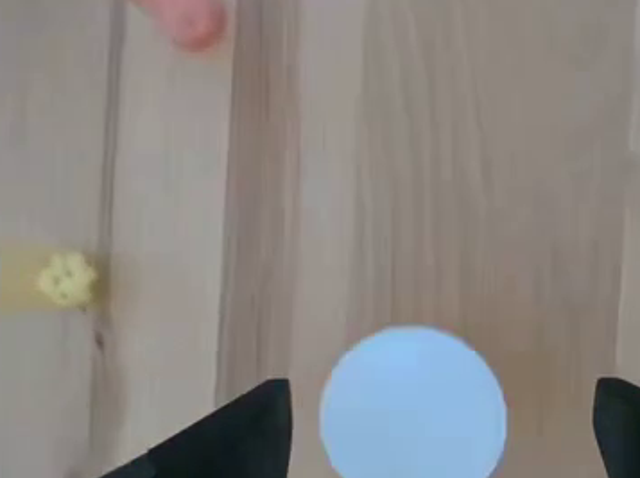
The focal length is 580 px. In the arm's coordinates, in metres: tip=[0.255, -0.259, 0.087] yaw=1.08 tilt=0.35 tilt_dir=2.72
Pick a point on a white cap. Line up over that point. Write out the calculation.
White cap: pixel (411, 398)
Going straight down, the gripper lands at: (439, 386)
Error right in the picture ≈ -0.007 m
Error up in the picture ≈ -0.002 m
Picture right, in the arm's axes = (cos(yaw), sin(yaw)) = (cos(1.08), sin(1.08)) = (0.471, 0.882)
Picture up, in the arm's axes = (-sin(yaw), cos(yaw)) = (-0.882, 0.471)
Move = error right · picture right + error up · picture up = -0.007 · (0.471, 0.882) + (-0.002) · (-0.882, 0.471) = (-0.002, -0.007) m
New position = tip + move = (0.255, -0.259) + (-0.002, -0.007) = (0.253, -0.266) m
Distance to move = √((-0.002)² + (-0.007)²) = 0.007 m
Lined up already (within 0.02 m)? 0.007 < 0.02, so yes
